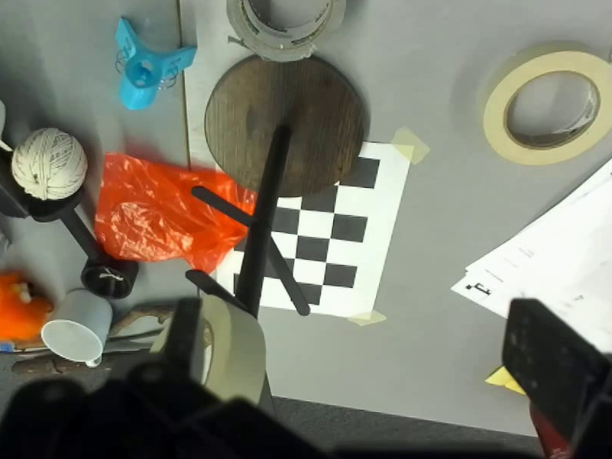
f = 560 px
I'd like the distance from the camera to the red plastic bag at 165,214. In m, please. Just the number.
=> 0.667
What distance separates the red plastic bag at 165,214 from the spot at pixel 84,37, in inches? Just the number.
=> 8.5
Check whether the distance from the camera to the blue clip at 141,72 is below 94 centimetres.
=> yes
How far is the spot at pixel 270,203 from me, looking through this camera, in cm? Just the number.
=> 50.2
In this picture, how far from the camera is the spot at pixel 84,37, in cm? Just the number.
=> 56.5
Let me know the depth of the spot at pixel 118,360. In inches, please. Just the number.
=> 34.3
